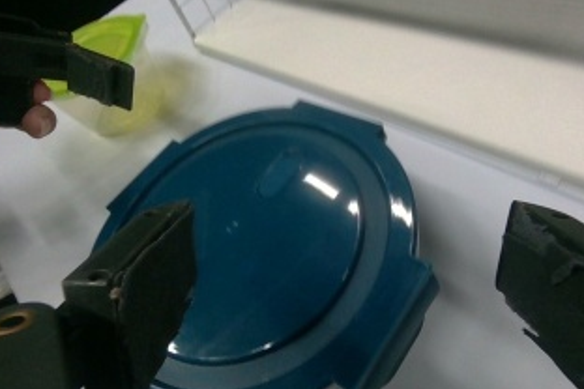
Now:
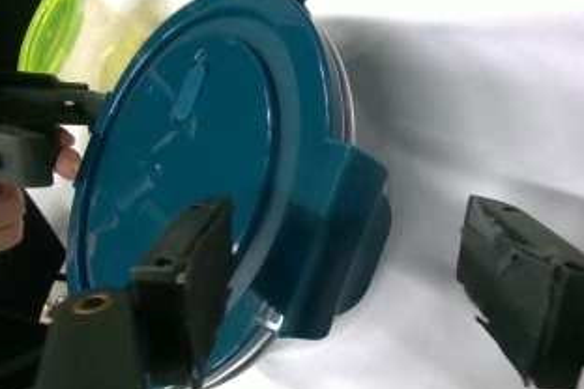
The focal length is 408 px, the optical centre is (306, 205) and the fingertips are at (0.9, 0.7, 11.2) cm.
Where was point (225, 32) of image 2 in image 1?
[320, 144]
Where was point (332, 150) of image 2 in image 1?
[413, 263]
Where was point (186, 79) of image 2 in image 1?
[273, 163]
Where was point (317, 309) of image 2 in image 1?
[373, 382]
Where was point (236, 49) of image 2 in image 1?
[329, 162]
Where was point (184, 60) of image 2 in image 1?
[274, 148]
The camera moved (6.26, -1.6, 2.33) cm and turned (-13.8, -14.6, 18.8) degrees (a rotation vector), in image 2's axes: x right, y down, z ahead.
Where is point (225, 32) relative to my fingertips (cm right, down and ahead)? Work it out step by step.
Match in image 1: (320, 144)
Lens distortion: small
Without the rotation = (320, 144) rotated by (13.8, 14.6, -18.8) degrees = (390, 15)
Shift in x = 390 - 225 = 165 px
Pixels from centre = 390 - 306 = 84 px
Depth = (focal length * move right - pixels from centre * move ahead) / shift = (408 * 6.26 - 84 * 2.33) / 165 = (2554.08 - 195.72) / 165 = 2358.36 / 165 = 14.3 cm
Right of the camera = (x - centre x) * depth / focal length = (225 - 306) * 14.3 / 408 = -2.8 cm
Down from the camera = (y - centre y) * depth / focal length = (32 - 205) * 14.3 / 408 = -6.1 cm
Offset = (right, down, depth) - fingertips = (-2.8, -6.1, 14.3) - (0.9, 0.7, 11.2) = (-3.7, -6.8, 3.1) cm
Between the fingers? no
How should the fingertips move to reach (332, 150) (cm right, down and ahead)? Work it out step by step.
Match in image 1: (413, 263)
Lens distortion: small
Without the rotation = (413, 263) rotated by (13.8, 14.6, -18.8) degrees = (533, 106)
Shift in x = 533 - 332 = 201 px
Pixels from centre = 533 - 306 = 227 px
Depth = (focal length * move right - pixels from centre * move ahead) / shift = (408 * 6.26 - 227 * 2.33) / 201 = (2554.08 - 528.91) / 201 = 2025.17 / 201 = 10.1 cm
Right of the camera = (x - centre x) * depth / focal length = (332 - 306) * 10.1 / 408 = 0.6 cm
Down from the camera = (y - centre y) * depth / focal length = (150 - 205) * 10.1 / 408 = -1.4 cm
Offset = (right, down, depth) - fingertips = (0.6, -1.4, 10.1) - (0.9, 0.7, 11.2) = (-0.3, -2.1, -1.1) cm
Between the fingers? no
